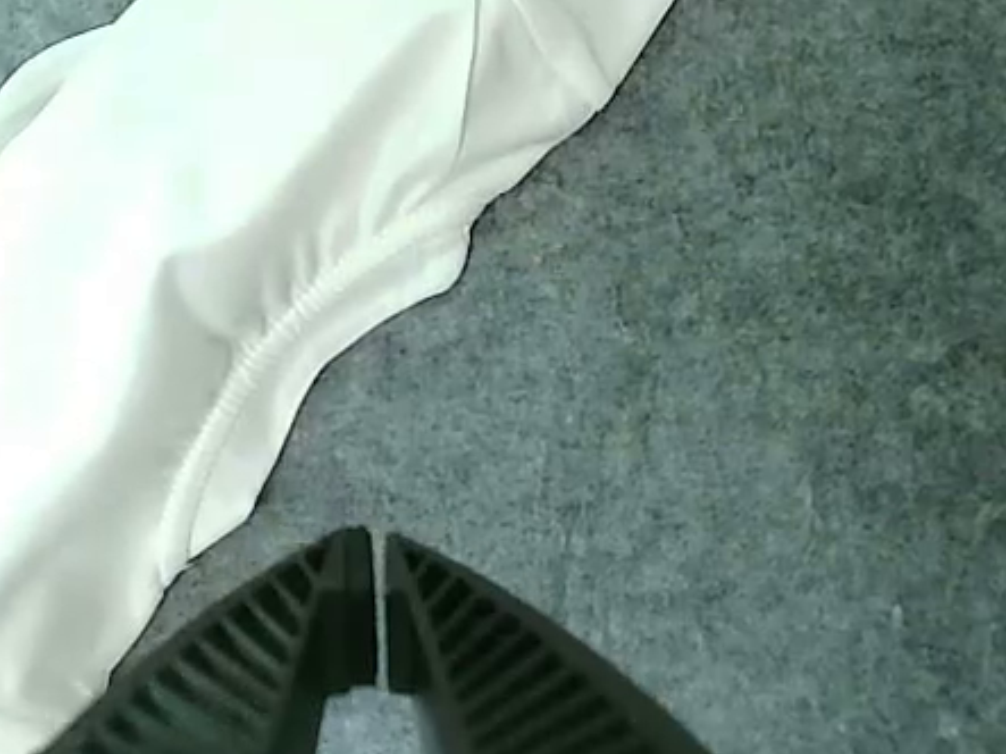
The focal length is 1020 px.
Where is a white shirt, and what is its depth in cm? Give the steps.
Pixel: (207, 250)
Edges: (3, 86), (326, 365)
Size in the image = √((326 - 3)² + (365 - 86)²) = 427 px
True size ≈ 11.9 cm
Depth = focal length × true size / size in the image = 1020 × 11.9 / 427 = 28.4 cm
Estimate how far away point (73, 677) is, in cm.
30.2
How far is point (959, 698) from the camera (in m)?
0.271
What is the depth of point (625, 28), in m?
0.291
